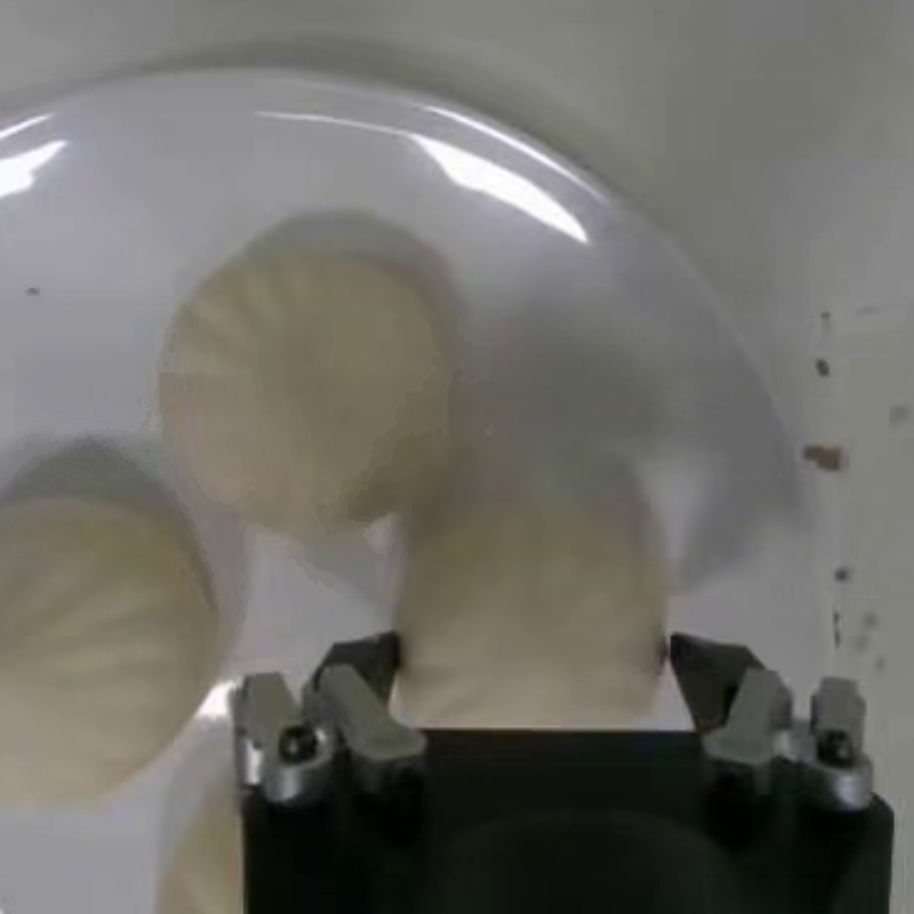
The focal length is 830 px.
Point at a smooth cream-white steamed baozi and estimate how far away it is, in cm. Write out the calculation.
Location: (48, 639)
Edges: (47, 500), (47, 803)
Span in pixels = 803 − 500 = 303 px
Physical span ≈ 8.0 cm
Distance = focal length × physical span ÷ span in pixels = 830 × 8.0 ÷ 303 = 21.9 cm
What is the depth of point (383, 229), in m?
0.243
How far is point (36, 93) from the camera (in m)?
0.239
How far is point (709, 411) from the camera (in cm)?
25.7
